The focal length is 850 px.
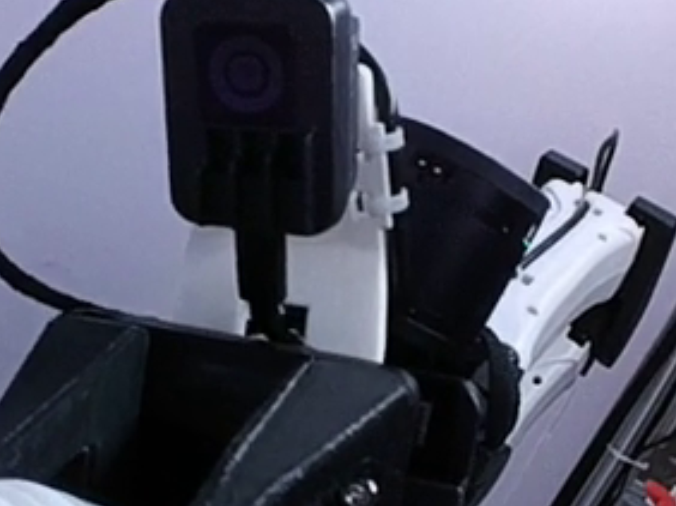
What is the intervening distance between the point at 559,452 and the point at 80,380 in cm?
63.7

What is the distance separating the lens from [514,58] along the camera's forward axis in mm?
618

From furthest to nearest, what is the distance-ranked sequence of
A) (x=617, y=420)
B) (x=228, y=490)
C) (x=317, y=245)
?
(x=617, y=420)
(x=317, y=245)
(x=228, y=490)

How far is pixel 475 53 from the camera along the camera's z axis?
0.61 metres

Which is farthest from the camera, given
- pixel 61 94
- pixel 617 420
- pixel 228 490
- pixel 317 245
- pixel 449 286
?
pixel 617 420

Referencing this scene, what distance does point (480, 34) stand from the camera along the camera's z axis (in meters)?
0.61

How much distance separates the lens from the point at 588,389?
2.296ft

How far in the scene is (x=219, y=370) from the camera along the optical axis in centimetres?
16.4

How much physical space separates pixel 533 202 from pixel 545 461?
0.51 m

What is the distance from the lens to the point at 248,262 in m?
0.17

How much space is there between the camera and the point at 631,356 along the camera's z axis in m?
0.69

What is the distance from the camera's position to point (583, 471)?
713mm

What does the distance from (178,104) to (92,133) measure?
0.47 meters

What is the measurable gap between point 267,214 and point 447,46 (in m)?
0.48

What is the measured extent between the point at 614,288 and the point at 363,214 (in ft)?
1.01

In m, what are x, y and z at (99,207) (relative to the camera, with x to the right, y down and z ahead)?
(-0.175, -0.036, 0.613)

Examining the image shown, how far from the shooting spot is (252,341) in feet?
0.54

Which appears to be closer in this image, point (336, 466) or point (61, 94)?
point (336, 466)

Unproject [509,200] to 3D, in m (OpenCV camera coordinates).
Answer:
(0.051, -0.016, 0.252)

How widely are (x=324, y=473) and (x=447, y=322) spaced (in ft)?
0.42

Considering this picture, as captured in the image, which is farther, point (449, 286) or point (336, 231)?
point (449, 286)

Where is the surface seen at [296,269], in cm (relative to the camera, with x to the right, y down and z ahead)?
(-0.9, 0.4, 17.8)
